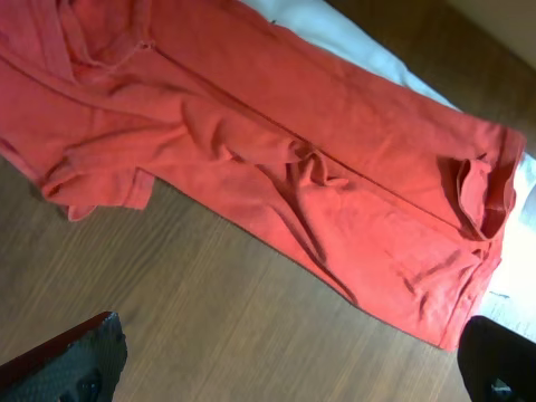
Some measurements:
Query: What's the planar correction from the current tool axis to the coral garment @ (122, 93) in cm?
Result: left 12.9, up 3.1
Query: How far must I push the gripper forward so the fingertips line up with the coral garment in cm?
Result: 20.7
